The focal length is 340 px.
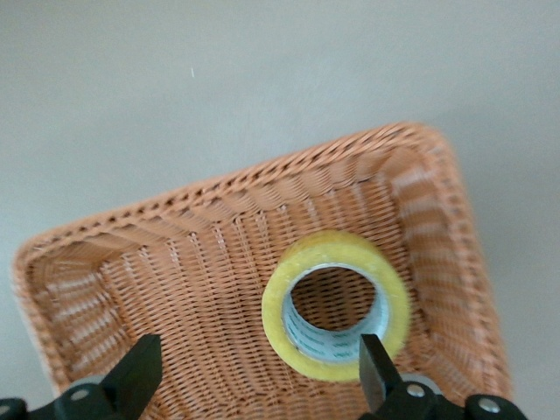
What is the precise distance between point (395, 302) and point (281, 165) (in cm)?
13.0

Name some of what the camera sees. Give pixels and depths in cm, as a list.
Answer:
- tape (337, 248): 24.8 cm

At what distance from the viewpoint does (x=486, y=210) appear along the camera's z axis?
0.970 ft

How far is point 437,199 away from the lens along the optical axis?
0.244 meters

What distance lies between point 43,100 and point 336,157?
27.3cm

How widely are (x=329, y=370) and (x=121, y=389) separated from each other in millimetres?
186

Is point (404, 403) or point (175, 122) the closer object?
point (404, 403)

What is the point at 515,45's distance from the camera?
0.277 m

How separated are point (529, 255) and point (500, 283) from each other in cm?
3.5

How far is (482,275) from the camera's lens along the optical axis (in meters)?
0.242

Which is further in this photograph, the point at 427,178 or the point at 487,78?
the point at 487,78

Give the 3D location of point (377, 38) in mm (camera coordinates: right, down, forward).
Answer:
(80, -147, 283)

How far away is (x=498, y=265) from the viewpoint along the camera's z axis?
11.84 inches

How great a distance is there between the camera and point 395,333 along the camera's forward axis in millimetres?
252

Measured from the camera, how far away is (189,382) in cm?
32.8

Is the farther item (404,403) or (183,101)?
(183,101)

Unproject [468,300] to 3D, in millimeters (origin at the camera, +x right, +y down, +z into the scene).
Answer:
(137, 64, 248)

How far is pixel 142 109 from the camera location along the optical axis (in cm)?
30.2
